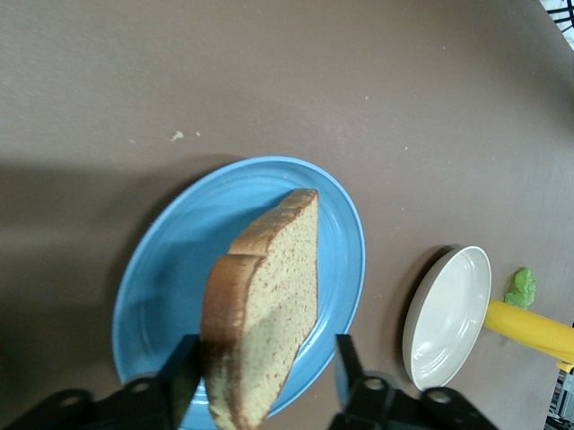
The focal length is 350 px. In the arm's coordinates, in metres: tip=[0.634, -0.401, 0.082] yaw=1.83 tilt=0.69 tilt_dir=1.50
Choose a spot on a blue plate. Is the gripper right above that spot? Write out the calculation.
Blue plate: pixel (170, 269)
Going straight down, the gripper lands at: (267, 350)
Error right in the picture ~ -0.017 m
Error up in the picture ~ 0.021 m
Picture right, in the arm's axes = (cos(yaw), sin(yaw)) = (cos(1.83), sin(1.83)) = (-0.256, 0.967)
Picture up, in the arm's axes = (-sin(yaw), cos(yaw)) = (-0.967, -0.256)
Move = error right * picture right + error up * picture up = -0.017 * (-0.256, 0.967) + 0.021 * (-0.967, -0.256) = (-0.016, -0.022) m
Target = tip + move = (0.634, -0.401) + (-0.016, -0.022) = (0.618, -0.423) m
Distance to move = sqrt((-0.016)**2 + (-0.022)**2) = 0.027 m
Lined up (within 0.02 m)? 0.027 >= 0.02, so no
